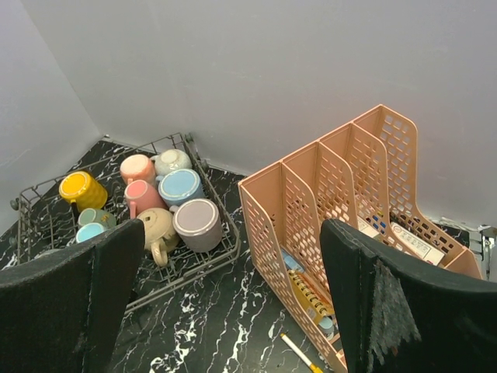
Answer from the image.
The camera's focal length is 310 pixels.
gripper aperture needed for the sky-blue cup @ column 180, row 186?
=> 10.2 centimeters
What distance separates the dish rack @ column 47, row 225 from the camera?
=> 81.4 centimeters
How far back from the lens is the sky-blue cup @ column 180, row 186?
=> 72.9 centimeters
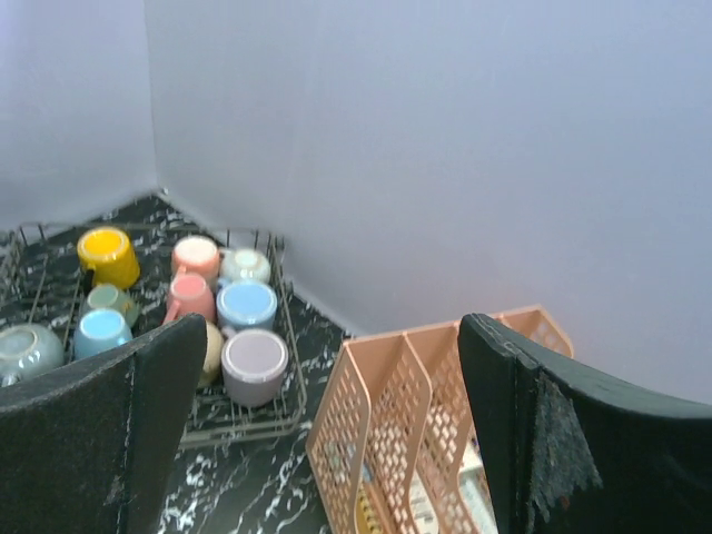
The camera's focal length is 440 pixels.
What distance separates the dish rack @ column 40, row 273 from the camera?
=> 80.1 centimeters
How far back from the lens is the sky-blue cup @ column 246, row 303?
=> 75.0 centimeters
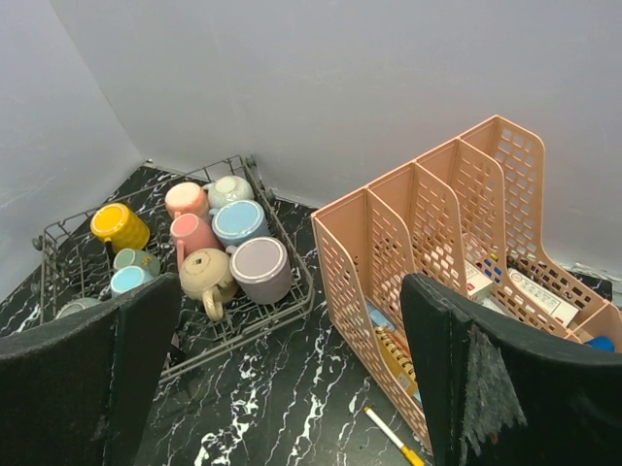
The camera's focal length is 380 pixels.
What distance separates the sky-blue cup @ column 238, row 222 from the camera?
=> 72.7 centimeters
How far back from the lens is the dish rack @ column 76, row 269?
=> 83.0 centimeters
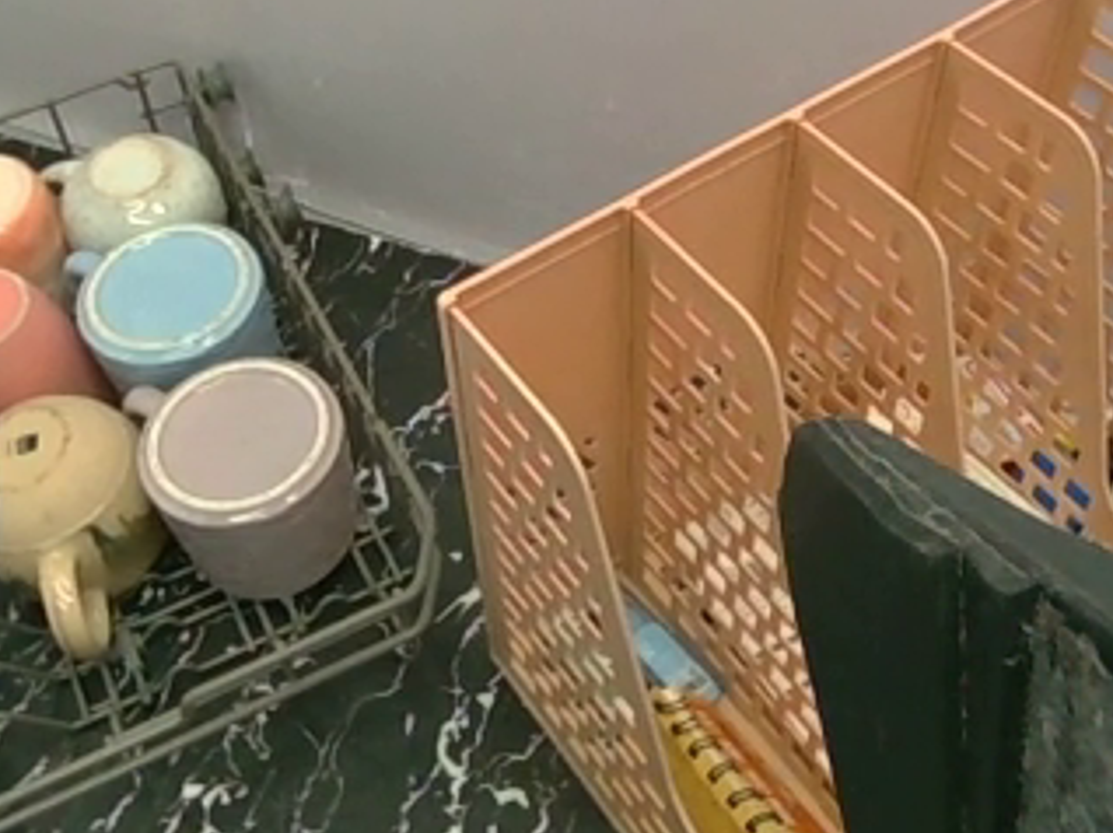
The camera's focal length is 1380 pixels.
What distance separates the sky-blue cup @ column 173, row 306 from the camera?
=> 73.6 centimeters
